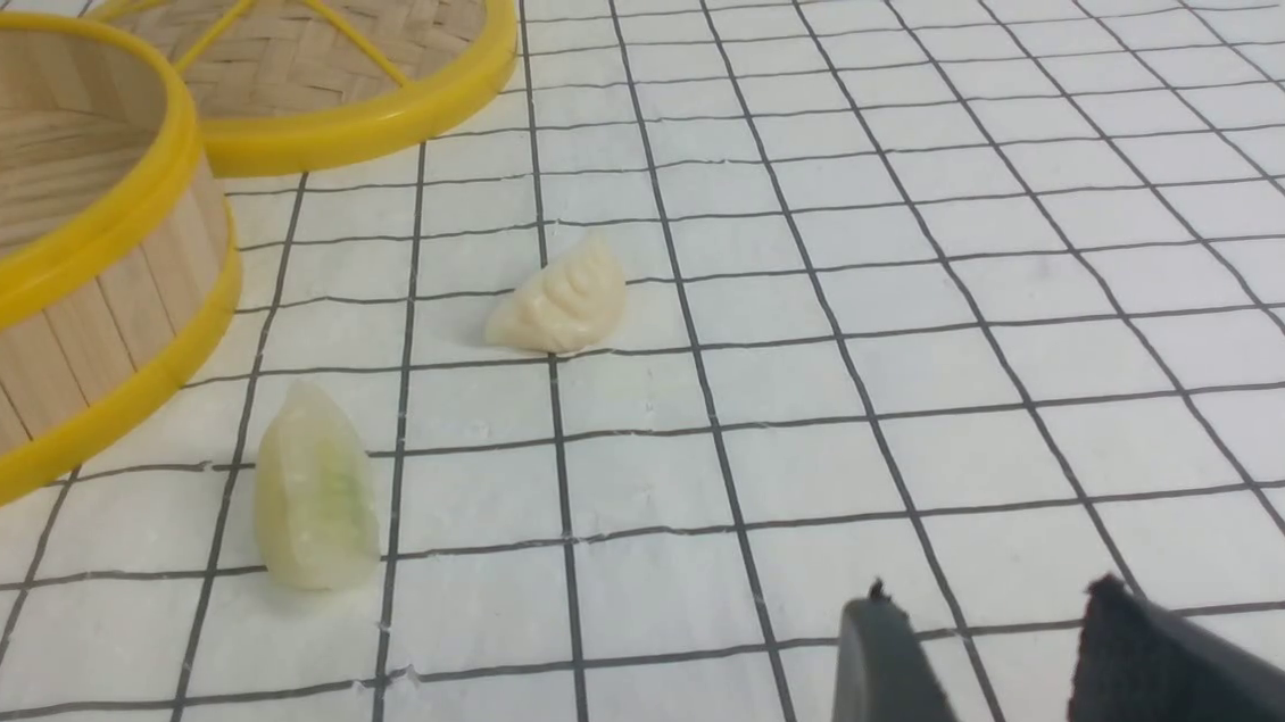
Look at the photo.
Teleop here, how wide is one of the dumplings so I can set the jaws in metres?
0.032 m
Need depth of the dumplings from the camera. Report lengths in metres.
0.276 m
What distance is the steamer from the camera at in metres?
0.282 m
